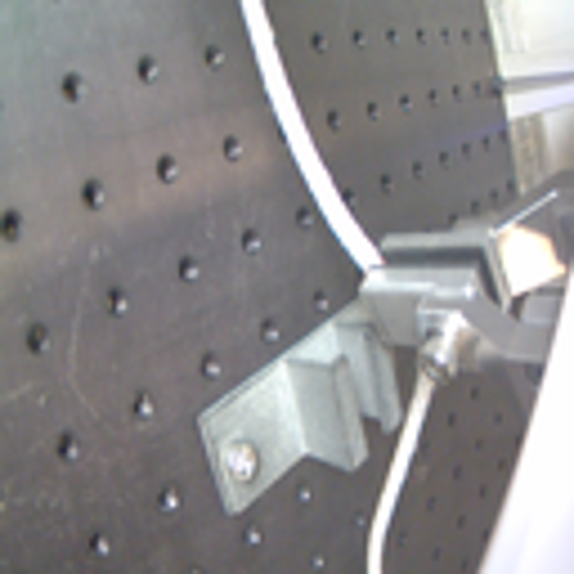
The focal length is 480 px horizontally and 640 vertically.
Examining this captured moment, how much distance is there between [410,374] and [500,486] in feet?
0.35

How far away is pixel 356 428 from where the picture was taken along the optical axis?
15.6 cm

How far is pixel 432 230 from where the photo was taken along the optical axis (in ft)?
0.73

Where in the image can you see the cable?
(302, 159)

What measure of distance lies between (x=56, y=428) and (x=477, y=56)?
0.26m

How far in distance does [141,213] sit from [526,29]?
14.32 inches

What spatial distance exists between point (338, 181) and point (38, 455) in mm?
131

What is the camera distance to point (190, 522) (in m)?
0.15

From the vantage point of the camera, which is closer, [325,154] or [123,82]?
[123,82]

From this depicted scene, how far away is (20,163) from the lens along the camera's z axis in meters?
0.12

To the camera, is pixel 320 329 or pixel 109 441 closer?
pixel 109 441

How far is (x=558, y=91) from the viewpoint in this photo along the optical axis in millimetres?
379

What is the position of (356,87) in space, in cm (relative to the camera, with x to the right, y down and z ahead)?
(3.1, -6.5, 19.4)

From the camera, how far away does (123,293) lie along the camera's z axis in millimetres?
137

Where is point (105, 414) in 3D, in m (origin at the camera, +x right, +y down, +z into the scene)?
(-0.053, 0.027, 0.132)

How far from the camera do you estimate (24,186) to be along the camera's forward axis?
0.12m

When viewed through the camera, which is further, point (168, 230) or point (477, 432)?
point (477, 432)

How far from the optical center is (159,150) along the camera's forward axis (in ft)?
0.47
